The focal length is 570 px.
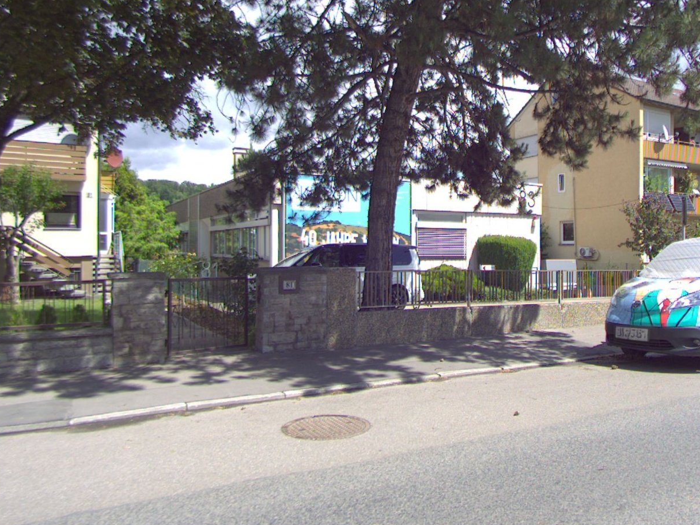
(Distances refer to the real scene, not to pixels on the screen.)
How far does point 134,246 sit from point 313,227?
50.1 feet

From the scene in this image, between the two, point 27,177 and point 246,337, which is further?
point 27,177

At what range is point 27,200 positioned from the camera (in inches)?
656

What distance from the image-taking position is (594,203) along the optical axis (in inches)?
1198

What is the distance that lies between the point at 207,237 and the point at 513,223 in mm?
14595

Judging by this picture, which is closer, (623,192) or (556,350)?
(556,350)

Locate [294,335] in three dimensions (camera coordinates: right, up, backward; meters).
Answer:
(-0.79, -1.00, -8.38)

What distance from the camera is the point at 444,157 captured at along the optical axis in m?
12.5

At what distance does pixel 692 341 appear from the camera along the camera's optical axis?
6.93 m

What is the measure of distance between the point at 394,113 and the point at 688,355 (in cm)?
596

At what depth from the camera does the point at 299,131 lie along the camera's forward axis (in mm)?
7912

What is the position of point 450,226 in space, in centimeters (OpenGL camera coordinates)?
(415, 143, -2301)

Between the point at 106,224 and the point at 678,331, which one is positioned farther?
the point at 106,224

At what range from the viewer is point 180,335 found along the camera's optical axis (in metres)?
9.71

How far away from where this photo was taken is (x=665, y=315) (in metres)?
7.05

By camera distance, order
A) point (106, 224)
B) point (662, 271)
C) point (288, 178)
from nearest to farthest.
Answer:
point (662, 271) → point (288, 178) → point (106, 224)

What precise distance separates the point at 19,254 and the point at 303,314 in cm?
1487

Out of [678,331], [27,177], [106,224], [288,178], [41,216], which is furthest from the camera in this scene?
[106,224]

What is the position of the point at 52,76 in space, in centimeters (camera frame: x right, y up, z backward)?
(-463, 280, -924)

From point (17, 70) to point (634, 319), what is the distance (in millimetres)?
9979

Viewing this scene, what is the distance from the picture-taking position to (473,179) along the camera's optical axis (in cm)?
1331

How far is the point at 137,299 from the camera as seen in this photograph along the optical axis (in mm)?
7591

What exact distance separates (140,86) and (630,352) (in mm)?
8158
